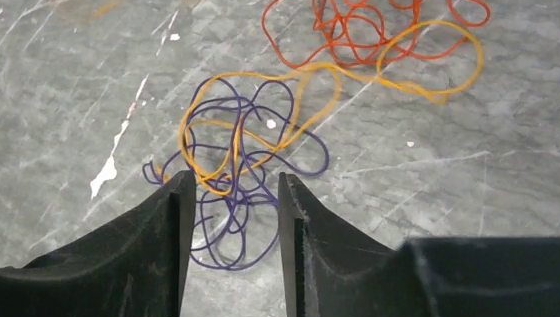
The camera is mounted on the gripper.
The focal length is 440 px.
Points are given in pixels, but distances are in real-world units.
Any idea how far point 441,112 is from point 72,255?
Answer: 26.0 centimetres.
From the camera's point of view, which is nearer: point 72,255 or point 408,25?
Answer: Point 72,255.
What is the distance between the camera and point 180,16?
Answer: 34.8 centimetres.
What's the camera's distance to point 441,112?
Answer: 29.0 centimetres.
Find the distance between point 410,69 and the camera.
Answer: 29.7 centimetres.
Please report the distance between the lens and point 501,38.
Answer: 28.3 centimetres.
